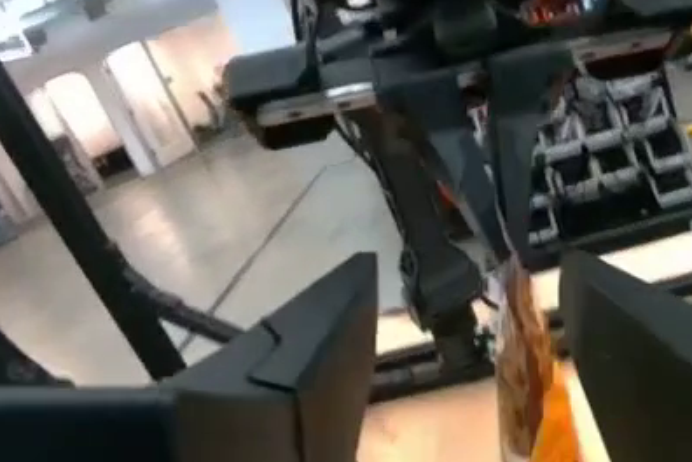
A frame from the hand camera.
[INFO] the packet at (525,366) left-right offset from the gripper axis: Right 23 mm.
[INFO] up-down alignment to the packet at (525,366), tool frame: Down 56 mm.
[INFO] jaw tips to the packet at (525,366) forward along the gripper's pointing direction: 41 mm.
